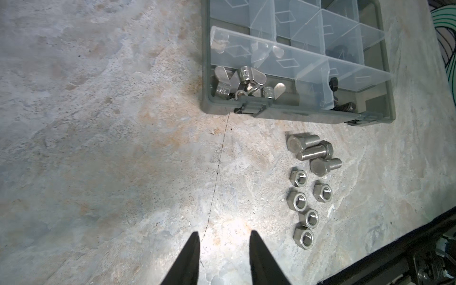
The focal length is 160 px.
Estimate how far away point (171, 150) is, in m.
0.184
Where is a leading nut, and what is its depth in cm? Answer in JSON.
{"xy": [303, 235], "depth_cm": 21.3}
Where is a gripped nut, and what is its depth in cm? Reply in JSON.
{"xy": [296, 200], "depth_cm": 22.7}
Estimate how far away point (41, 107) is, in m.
0.151
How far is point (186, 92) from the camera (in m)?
0.197
